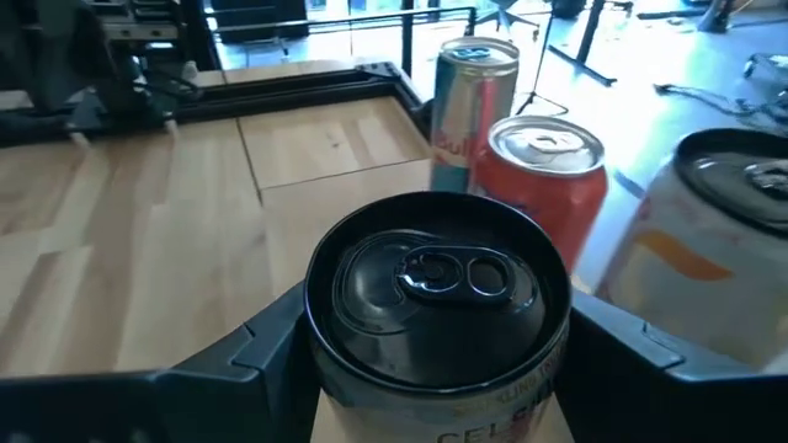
Does the black lid at (427, 288) fit in 2.5 cm of space side to side?
No
Which is further into the scene, the dark lid at (731, 160) or the black lid at (427, 288)? Reply in plain English.
Comparing the dark lid at (731, 160) with the black lid at (427, 288), the object at greater depth is the dark lid.
how far the black lid at (427, 288) from the dark lid at (731, 160)
Measure in centimeters. Reply in plain English.
The actual distance between the black lid at (427, 288) and the dark lid at (731, 160) is close to 11 cm.
